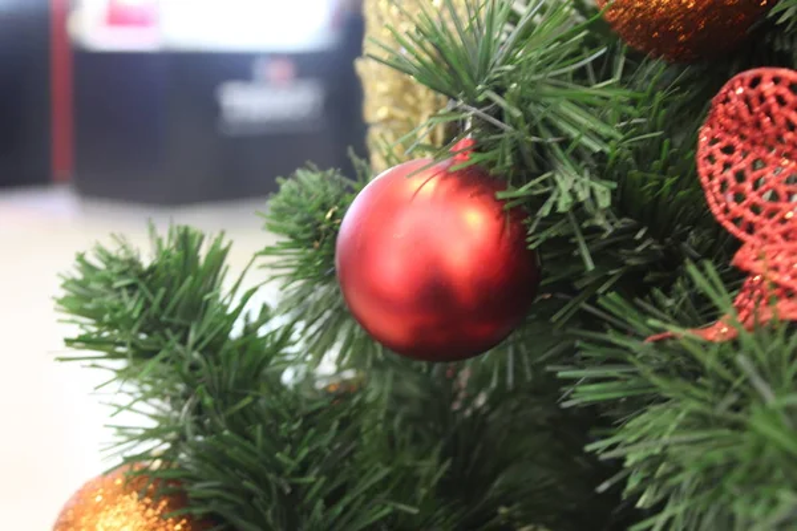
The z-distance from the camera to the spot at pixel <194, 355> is 18.8 inches.
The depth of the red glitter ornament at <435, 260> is 16.6 inches.
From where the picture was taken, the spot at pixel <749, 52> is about 18.1 inches away.
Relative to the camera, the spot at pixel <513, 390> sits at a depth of 22.0 inches.
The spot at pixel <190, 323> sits 19.2 inches from the camera.
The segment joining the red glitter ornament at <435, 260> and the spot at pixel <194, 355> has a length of 4.2 inches.
